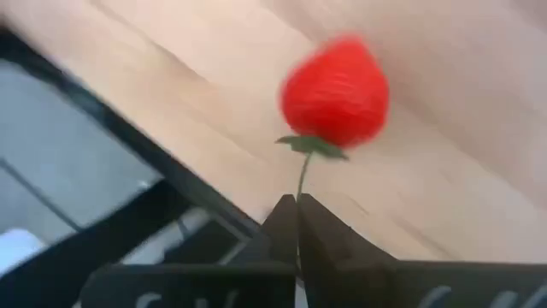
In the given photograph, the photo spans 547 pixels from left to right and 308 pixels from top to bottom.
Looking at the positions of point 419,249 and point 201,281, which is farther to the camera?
point 419,249

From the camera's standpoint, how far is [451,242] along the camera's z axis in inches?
5.71

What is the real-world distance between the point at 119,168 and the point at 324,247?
196mm

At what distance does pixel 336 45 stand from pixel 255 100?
0.170 ft

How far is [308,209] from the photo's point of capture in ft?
0.296

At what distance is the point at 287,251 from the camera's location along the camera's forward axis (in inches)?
2.46

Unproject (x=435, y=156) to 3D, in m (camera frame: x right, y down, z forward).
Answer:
(0.078, 0.000, 0.130)

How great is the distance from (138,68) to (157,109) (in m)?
0.027

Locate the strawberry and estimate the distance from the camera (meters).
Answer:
(336, 90), 0.106 meters

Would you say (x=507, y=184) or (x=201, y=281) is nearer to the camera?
(x=201, y=281)

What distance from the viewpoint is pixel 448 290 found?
0.117ft

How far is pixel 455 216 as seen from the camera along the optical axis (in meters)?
0.138

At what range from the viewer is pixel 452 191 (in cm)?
13.4

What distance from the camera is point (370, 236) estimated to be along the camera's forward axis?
0.527 feet

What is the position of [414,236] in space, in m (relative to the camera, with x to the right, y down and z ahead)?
(0.079, 0.044, 0.151)

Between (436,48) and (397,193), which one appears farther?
(397,193)

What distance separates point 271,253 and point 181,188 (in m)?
0.147

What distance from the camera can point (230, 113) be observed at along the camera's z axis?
0.159 metres
